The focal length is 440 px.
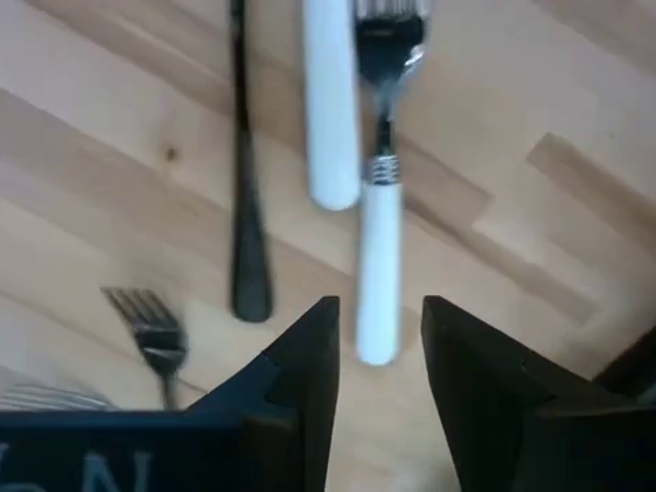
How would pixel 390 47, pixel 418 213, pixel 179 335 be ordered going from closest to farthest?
pixel 390 47 < pixel 418 213 < pixel 179 335

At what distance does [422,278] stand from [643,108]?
0.315 ft

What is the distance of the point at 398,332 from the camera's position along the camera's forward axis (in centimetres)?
19.2

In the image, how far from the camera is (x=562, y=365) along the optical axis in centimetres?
19.3

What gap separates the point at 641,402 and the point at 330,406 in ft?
0.53

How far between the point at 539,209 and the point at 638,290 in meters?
0.06

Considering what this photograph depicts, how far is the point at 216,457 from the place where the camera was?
0.112 feet

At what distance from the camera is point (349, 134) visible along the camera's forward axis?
15.2cm

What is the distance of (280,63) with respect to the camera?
5.80 inches

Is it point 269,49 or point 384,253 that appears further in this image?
point 384,253

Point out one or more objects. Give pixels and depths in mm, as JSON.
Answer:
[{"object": "white-handled fork", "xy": [380, 274], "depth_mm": 175}, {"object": "black utensil", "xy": [243, 178], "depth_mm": 167}]

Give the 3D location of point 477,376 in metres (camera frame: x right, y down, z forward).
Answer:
(0.026, 0.022, 0.075)

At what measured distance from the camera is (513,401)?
0.211 ft

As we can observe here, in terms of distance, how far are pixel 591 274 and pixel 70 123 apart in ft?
0.67

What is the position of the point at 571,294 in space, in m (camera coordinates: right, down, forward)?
(0.099, 0.020, 0.177)

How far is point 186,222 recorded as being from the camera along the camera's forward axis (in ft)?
0.58

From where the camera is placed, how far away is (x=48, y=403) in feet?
0.76

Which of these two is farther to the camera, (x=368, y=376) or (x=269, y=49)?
(x=368, y=376)
